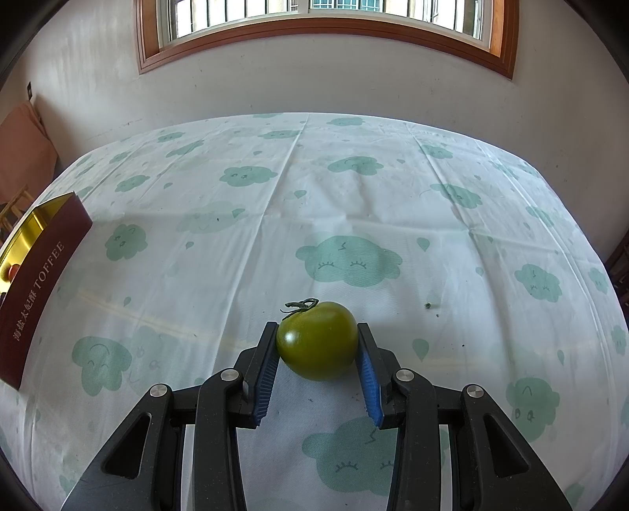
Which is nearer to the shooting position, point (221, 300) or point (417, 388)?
point (417, 388)

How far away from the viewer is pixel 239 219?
0.610 feet

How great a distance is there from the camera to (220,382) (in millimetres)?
70

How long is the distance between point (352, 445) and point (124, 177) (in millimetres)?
418

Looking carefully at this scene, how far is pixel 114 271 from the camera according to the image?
151 mm

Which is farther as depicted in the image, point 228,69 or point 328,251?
point 228,69

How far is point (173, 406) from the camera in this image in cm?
6.1

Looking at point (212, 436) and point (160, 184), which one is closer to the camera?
point (212, 436)

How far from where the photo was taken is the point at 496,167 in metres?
0.289

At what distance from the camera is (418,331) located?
12.5 cm

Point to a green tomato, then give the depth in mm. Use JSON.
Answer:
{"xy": [317, 342], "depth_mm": 94}

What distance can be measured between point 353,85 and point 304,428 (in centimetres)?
87.2

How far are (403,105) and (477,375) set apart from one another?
837 mm

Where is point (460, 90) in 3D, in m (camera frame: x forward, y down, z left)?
(0.542, -0.591, -0.487)

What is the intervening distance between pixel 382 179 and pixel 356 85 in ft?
2.138

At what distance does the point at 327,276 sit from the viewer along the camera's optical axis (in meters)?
0.150

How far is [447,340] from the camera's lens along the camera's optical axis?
0.120m

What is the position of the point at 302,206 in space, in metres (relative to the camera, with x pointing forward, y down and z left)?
(0.196, -0.050, 0.011)
